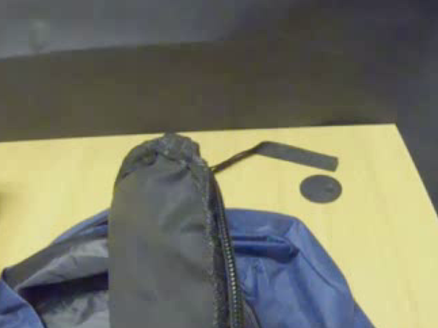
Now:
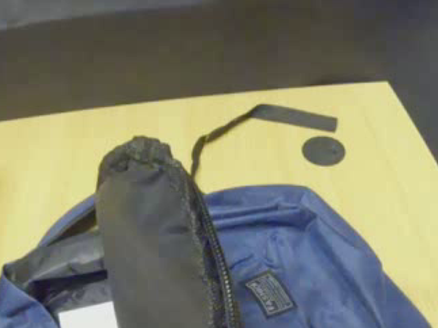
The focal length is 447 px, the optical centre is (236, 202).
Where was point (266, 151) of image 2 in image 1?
[265, 185]
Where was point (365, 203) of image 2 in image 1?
[353, 243]
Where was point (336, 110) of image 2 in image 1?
[339, 150]
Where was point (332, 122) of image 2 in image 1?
[333, 162]
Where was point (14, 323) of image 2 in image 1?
[5, 320]
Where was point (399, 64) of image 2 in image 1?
[404, 107]
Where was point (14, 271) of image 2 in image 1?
[12, 275]
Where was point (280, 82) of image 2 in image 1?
[286, 120]
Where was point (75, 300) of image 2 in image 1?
[64, 306]
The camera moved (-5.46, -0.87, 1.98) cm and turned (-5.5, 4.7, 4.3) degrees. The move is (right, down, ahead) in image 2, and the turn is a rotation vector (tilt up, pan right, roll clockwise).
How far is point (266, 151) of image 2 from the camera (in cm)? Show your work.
Same point in image 1: (265, 185)
Lens distortion: too large to triangulate
Depth ≈ 58.0 cm
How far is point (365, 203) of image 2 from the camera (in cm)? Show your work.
Same point in image 1: (353, 243)
Lens distortion: too large to triangulate
Depth ≈ 51.2 cm
